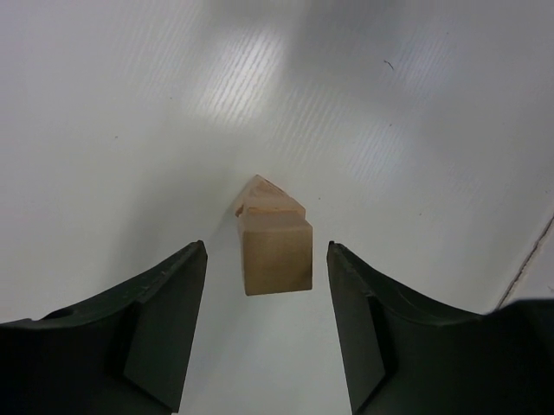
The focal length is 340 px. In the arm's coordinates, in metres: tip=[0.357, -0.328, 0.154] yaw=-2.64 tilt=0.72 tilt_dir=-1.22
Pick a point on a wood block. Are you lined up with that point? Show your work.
Wood block: pixel (275, 239)
Spot straight below the gripper: (264, 250)
Gap right in the image ≈ 0.004 m
Gap up in the image ≈ 0.007 m
Image right, in the arm's axes = (cos(yaw), sin(yaw)) = (cos(-2.64), sin(-2.64)) = (-0.877, -0.481)
Image up, in the arm's axes = (-sin(yaw), cos(yaw)) = (0.481, -0.877)
Move = gap right · image right + gap up · image up = 0.004 · (-0.877, -0.481) + 0.007 · (0.481, -0.877) = (0.000, -0.008) m
New position = tip + move = (0.357, -0.328) + (0.000, -0.008) = (0.357, -0.336) m
Length of the move = √(0.000² + (-0.008)²) = 0.008 m
Lined up (within 0.02 m)? 0.008 < 0.02, so yes
